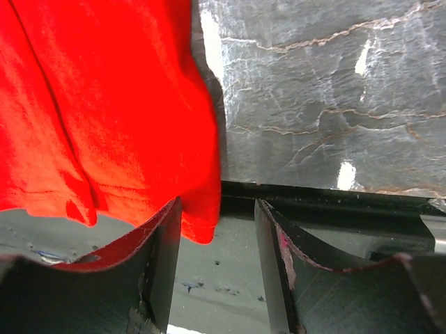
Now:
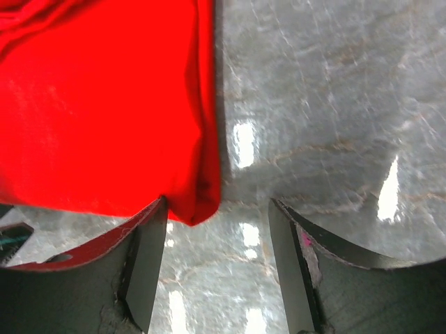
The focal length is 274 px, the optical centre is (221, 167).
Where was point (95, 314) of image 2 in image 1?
on the gripper
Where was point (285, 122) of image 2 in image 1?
moved
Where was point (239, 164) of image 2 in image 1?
moved
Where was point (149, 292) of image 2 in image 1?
on the gripper
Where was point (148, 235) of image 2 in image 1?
on the gripper
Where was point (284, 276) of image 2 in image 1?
on the gripper
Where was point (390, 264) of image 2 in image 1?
on the gripper
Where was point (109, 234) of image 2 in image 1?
on the gripper
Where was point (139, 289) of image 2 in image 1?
on the gripper
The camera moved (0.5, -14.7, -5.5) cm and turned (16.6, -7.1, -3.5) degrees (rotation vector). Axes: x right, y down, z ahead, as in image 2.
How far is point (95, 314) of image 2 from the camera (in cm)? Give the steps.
Match in image 1: it moves with the camera, so can't triangulate
Depth: about 6.6 cm
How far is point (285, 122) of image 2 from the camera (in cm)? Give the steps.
Match in image 1: it moved, so can't triangulate
Depth: about 14.3 cm
